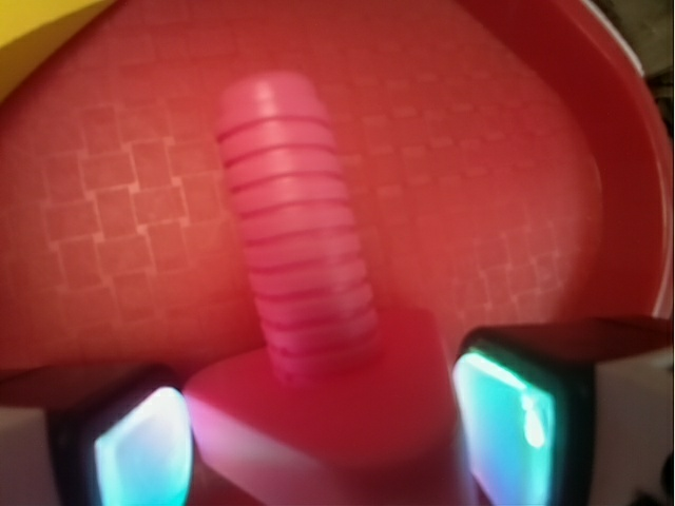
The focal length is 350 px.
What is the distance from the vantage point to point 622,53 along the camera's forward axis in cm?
8.2

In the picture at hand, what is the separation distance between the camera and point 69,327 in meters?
0.064

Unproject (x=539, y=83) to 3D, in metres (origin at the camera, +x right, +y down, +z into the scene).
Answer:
(0.061, -0.049, 0.092)

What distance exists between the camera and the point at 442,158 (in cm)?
8.4

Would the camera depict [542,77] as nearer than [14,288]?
No

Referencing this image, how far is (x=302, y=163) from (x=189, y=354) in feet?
0.143

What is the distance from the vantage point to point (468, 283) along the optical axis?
8.4cm

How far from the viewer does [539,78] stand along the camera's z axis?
9.2 centimetres

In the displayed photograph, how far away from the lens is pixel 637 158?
0.087 metres

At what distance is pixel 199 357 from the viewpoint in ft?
0.229

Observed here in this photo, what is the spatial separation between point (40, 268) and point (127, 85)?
0.132 ft

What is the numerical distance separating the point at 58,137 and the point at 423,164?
0.079m

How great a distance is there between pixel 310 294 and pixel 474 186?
0.175 ft

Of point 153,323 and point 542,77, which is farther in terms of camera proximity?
point 542,77

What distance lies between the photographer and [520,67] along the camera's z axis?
91 millimetres

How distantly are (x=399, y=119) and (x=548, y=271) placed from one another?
5.6cm

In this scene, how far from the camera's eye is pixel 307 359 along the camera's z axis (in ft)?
0.200

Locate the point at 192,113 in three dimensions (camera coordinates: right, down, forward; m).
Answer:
(-0.027, -0.030, 0.071)

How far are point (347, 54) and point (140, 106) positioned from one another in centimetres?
4.8

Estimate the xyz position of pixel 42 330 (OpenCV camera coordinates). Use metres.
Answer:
(-0.054, 0.014, 0.063)

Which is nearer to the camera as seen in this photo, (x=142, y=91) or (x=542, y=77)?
(x=142, y=91)
